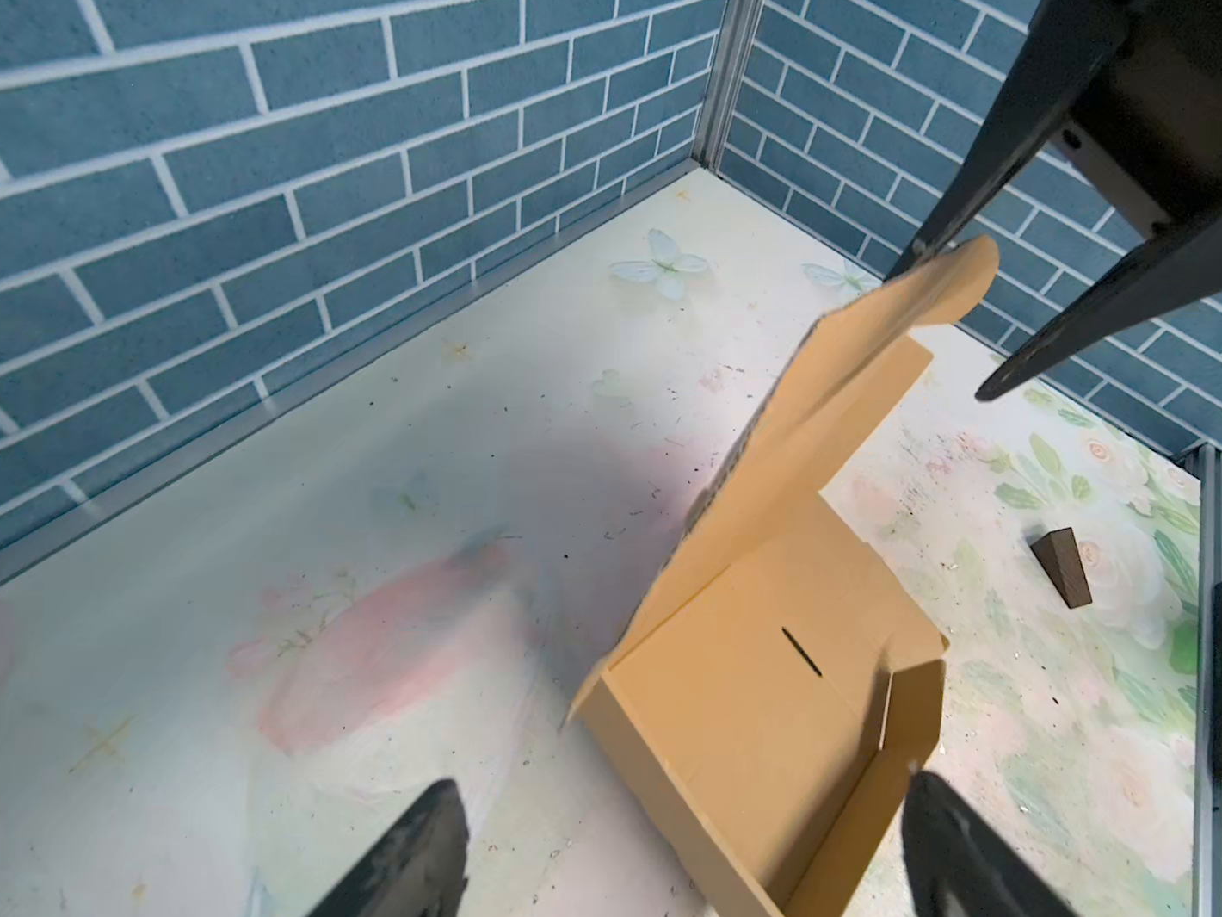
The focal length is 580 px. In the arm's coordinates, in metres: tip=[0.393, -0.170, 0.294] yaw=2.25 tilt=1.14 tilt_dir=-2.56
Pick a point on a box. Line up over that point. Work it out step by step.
Box: at (757, 706)
Going straight down, the gripper lands at: (567, 891)
Gap right in the picture ≈ 0.112 m
Gap up in the picture ≈ 0.094 m
Picture right, in the arm's axes = (cos(yaw), sin(yaw)) = (cos(2.25), sin(2.25)) = (-0.628, 0.778)
Picture up, in the arm's axes = (-sin(yaw), cos(yaw)) = (-0.778, -0.628)
Move = gap right * picture right + gap up * picture up = 0.112 * (-0.628, 0.778) + 0.094 * (-0.778, -0.628) = (-0.143, 0.028) m
Target = tip + move = (0.393, -0.170) + (-0.143, 0.028) = (0.250, -0.142) m
Length of the move = sqrt((-0.143)^2 + 0.028^2) = 0.146 m
Lined up to begin with (within 0.02 m)? 0.146 >= 0.02, so no
